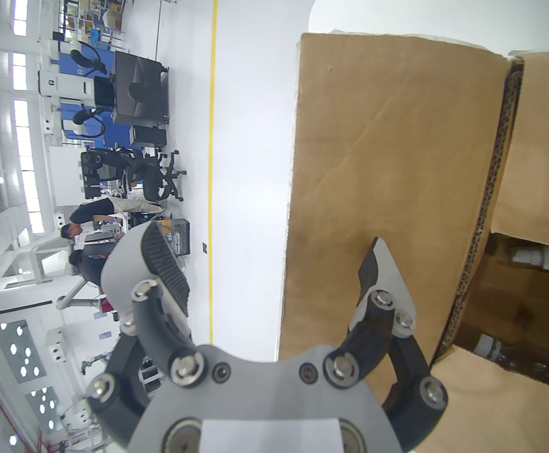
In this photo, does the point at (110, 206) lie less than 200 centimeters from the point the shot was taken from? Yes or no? no
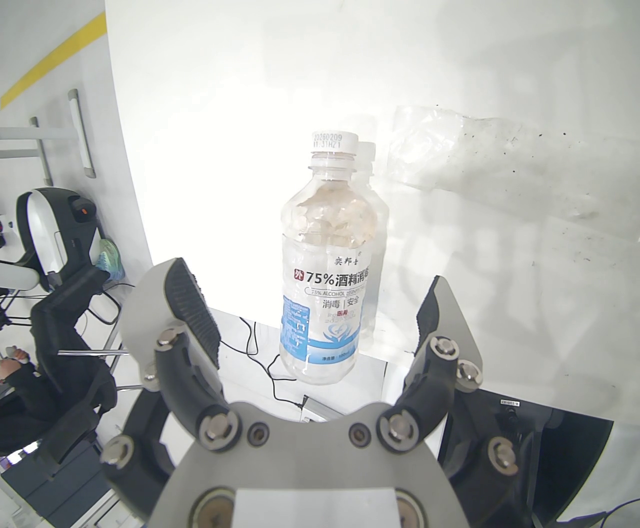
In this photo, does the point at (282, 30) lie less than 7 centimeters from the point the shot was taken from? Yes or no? no
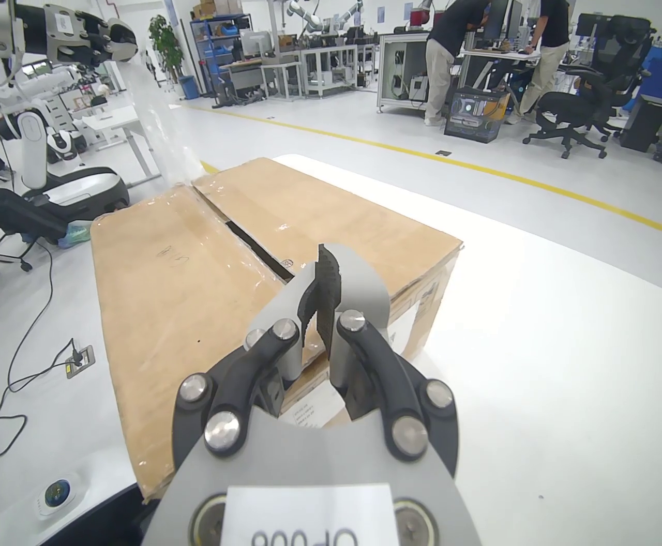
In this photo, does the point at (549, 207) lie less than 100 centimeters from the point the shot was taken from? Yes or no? no
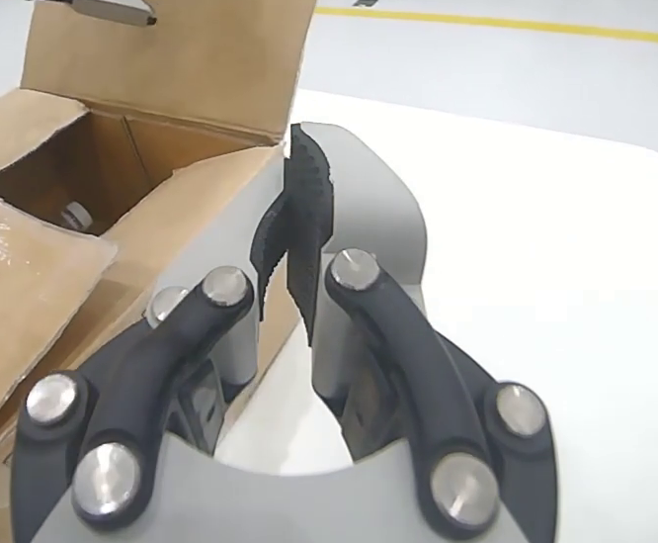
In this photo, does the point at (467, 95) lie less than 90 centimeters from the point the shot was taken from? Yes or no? no
